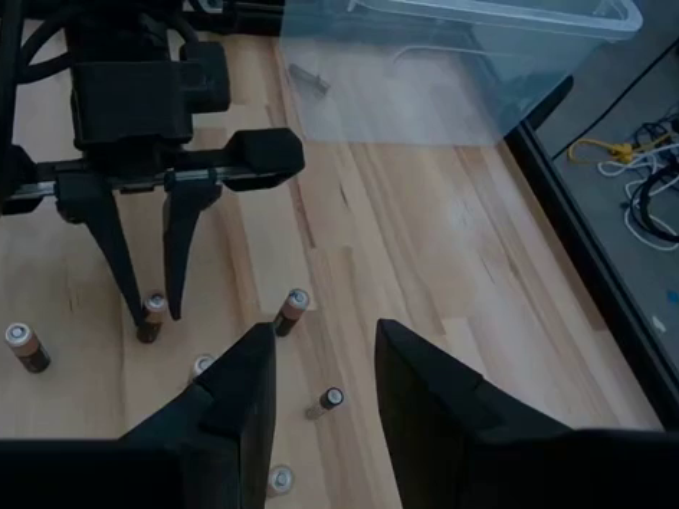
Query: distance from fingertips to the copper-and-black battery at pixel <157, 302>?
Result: 0.178 m
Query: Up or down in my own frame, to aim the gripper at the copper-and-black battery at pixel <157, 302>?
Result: down
